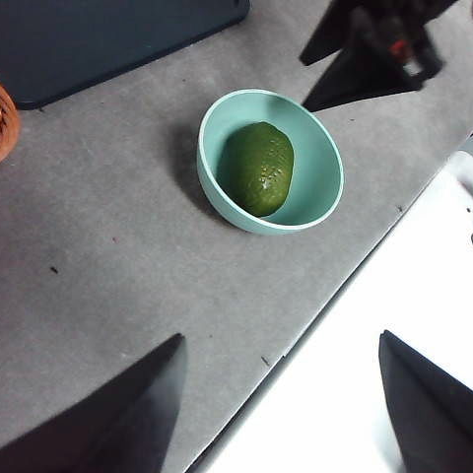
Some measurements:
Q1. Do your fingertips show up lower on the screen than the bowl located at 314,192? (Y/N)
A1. Y.

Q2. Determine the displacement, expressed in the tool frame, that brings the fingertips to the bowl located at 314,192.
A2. 2.5 centimeters to the right, then 2.5 centimeters down, then 25.8 centimeters forward.

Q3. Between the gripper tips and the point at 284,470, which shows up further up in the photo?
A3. The gripper tips.

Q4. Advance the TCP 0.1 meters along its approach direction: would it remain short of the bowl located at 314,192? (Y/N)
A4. Y.

